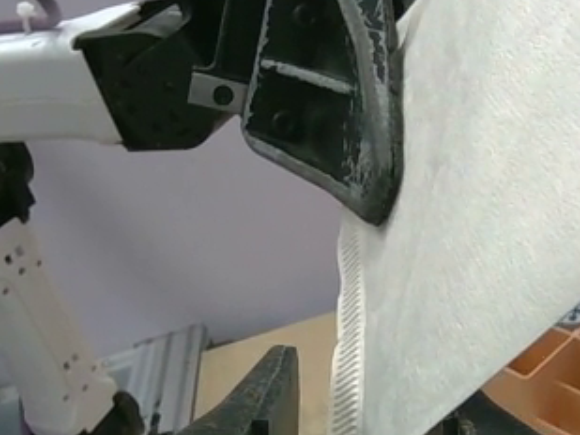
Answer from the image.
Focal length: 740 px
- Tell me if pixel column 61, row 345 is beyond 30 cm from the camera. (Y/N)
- Y.
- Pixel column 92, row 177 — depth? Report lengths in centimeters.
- It's about 88.2 cm away.
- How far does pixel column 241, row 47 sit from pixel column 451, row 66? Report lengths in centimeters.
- ~10.5 cm
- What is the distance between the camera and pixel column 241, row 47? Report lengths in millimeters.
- Estimated at 230 mm.
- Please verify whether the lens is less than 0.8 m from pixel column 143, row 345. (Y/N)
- N.
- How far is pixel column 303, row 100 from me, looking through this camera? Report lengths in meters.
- That's 0.211 m.
